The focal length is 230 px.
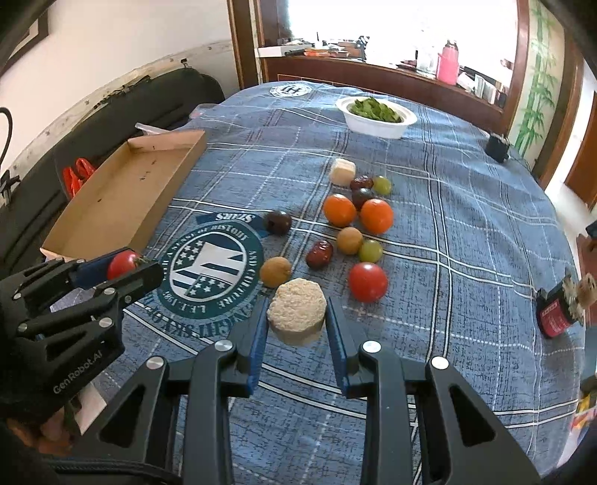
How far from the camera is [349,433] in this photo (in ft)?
0.389

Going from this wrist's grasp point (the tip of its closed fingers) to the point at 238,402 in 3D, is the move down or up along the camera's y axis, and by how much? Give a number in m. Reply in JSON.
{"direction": "down", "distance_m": 0.080}

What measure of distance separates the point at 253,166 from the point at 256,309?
10.56 inches

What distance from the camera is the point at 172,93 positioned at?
2.969 ft

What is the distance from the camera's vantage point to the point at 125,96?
76.7cm

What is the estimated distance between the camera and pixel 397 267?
206 mm

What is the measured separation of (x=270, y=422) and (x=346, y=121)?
445mm

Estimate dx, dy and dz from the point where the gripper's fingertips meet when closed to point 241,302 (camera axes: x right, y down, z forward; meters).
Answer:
(-0.048, 0.013, 0.064)

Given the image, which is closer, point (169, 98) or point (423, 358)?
point (423, 358)

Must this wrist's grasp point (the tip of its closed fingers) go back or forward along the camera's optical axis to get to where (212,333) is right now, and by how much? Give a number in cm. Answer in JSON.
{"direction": "forward", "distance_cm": 4.6}

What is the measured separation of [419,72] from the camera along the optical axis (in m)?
0.578

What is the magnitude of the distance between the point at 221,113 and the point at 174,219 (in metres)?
0.364

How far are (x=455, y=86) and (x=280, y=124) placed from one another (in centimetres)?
67.9

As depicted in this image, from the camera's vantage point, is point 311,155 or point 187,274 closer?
point 187,274

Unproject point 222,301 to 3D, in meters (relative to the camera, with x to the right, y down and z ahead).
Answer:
(-0.065, 0.049, 0.194)

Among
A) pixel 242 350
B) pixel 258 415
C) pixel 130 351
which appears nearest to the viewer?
pixel 242 350

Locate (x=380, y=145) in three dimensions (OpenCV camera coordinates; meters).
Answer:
(0.139, -0.167, 0.337)

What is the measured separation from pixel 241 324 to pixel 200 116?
0.577m

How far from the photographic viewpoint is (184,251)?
0.228 m

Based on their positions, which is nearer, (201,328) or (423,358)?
(423,358)

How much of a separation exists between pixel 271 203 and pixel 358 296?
150 millimetres

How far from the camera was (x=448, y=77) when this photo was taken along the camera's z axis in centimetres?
49.6

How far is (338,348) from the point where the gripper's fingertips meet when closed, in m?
0.055

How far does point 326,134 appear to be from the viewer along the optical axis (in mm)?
366

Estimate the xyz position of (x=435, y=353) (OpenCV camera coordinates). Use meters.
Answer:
(0.116, 0.089, 0.149)

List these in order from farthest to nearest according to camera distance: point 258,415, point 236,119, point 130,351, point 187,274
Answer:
point 236,119 > point 187,274 > point 130,351 > point 258,415

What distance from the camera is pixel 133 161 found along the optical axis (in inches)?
14.14
